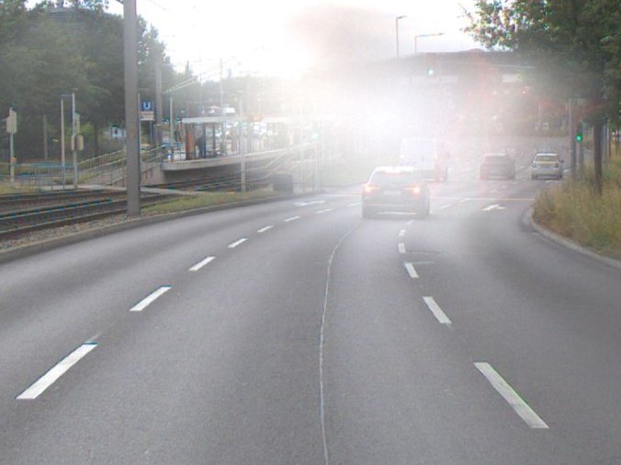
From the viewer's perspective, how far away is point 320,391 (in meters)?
10.1

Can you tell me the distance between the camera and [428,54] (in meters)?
63.8

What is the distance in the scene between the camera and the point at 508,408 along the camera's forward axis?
9554 millimetres

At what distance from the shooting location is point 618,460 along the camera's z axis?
795 cm

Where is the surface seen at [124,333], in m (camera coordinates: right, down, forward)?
(-1.68, 0.87, 13.41)

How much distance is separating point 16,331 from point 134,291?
416 centimetres

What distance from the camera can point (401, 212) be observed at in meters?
40.7

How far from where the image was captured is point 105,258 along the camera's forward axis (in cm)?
2355

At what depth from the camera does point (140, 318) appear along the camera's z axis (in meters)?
14.8

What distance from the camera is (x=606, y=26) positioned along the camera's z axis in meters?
35.2

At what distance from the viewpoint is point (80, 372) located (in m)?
10.8

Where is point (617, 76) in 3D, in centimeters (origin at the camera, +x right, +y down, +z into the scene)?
(725, -351, 3470)

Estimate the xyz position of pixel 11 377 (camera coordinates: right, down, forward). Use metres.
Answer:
(-2.14, 0.99, 10.63)

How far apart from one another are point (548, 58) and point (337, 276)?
17.0 m
